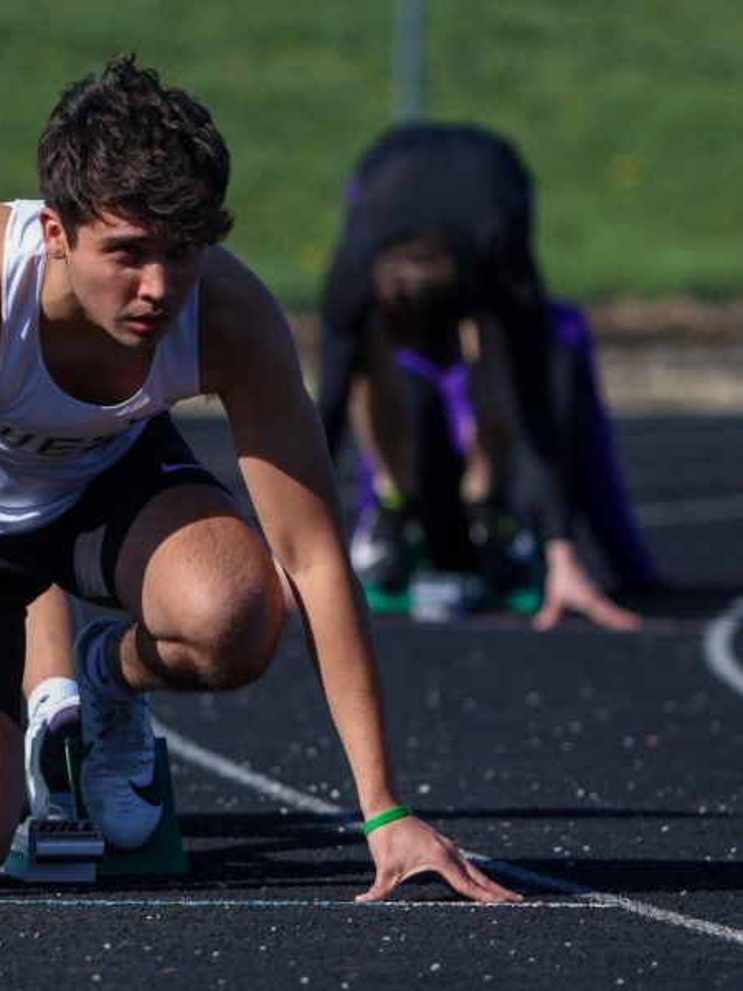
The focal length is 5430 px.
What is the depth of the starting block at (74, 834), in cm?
1082.8
